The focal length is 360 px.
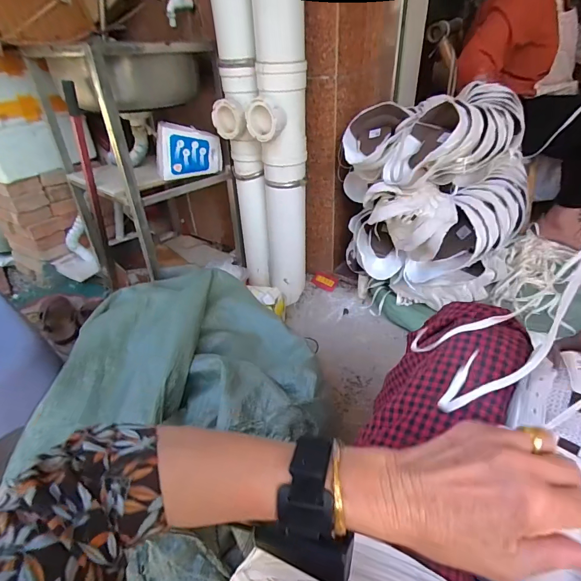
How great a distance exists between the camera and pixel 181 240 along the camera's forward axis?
1.43 m

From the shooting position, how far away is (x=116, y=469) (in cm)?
23.5

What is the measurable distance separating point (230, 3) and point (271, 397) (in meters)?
0.83

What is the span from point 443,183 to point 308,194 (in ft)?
1.20

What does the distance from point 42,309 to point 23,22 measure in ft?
2.66

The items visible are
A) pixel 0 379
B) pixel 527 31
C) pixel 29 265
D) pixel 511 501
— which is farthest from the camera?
pixel 29 265

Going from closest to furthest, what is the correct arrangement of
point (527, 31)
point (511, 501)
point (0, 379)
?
1. point (511, 501)
2. point (0, 379)
3. point (527, 31)

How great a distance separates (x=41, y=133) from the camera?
121.5 cm

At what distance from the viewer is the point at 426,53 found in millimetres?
1158

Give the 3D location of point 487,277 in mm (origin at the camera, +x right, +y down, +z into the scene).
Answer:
(547, -37, 1012)

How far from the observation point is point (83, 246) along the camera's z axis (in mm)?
1273

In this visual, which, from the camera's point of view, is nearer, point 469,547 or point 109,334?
point 469,547

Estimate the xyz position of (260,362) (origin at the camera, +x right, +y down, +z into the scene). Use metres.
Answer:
(-0.060, 0.143, 0.726)

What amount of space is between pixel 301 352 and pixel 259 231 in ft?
1.69

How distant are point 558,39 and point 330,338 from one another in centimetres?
108.4

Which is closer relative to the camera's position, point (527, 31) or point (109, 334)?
point (109, 334)

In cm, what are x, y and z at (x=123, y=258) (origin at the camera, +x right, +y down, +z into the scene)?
(-50.4, -9.5, 109.9)

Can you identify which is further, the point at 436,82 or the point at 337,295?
the point at 436,82

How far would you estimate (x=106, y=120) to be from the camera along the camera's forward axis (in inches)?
32.78

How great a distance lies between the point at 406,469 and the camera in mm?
237

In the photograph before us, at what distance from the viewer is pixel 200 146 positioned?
1.00 metres

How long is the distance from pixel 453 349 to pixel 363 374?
0.53 m

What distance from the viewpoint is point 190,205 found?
145.7 cm
